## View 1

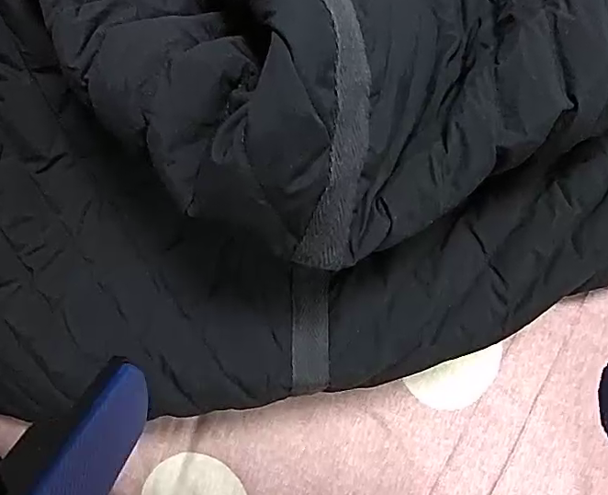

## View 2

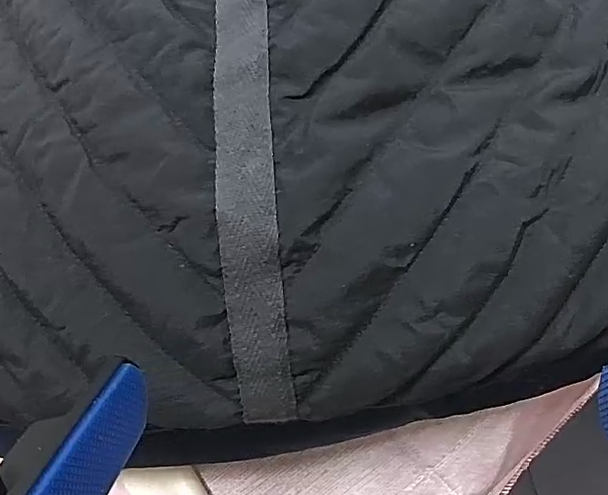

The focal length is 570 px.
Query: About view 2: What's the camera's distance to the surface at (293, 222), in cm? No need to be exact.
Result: around 15 centimetres
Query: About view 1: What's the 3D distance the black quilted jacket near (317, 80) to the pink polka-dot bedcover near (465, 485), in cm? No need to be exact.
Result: around 28 centimetres
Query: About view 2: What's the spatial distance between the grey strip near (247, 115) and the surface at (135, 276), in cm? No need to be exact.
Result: around 5 centimetres
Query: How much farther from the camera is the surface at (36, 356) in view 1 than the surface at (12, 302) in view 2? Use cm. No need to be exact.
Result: 6 centimetres
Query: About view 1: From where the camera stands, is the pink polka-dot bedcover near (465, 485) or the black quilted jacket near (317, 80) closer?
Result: the black quilted jacket
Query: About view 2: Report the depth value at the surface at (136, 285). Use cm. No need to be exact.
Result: around 15 centimetres
